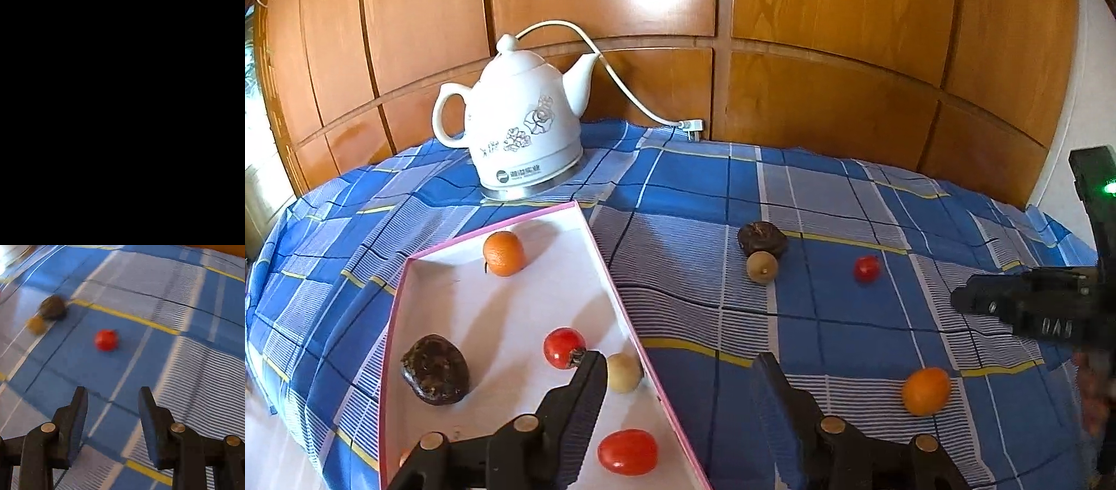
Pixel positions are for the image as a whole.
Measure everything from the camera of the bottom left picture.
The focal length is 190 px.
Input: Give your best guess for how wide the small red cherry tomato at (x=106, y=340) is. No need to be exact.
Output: 3 cm.
